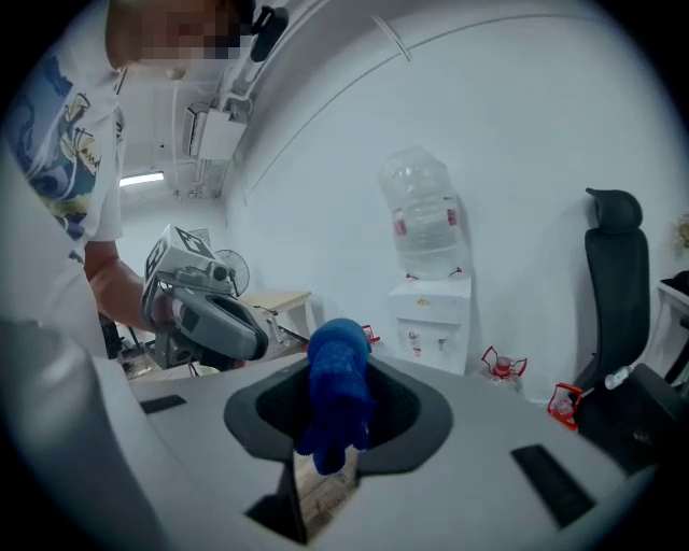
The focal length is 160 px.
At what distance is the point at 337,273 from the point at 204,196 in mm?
4139

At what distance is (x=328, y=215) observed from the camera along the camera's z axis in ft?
3.761

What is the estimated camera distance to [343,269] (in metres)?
1.160

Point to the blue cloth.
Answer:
[336, 393]

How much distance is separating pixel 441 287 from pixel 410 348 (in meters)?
0.293

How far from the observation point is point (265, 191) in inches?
68.03

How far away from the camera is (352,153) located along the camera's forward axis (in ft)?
2.935

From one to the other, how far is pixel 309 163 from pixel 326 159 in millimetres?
206

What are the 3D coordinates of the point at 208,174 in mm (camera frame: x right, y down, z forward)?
(-2704, -1997, 2390)

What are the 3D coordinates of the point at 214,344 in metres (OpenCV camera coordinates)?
(-0.099, 0.054, 0.100)

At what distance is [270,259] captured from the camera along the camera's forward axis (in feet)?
6.358

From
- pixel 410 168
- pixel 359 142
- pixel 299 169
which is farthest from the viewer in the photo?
pixel 299 169

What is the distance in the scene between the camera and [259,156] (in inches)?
66.43

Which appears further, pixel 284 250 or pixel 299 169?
pixel 284 250

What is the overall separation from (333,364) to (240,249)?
11.056 ft

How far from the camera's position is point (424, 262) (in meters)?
0.581

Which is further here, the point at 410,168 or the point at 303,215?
the point at 303,215

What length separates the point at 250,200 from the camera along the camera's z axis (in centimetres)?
208.3
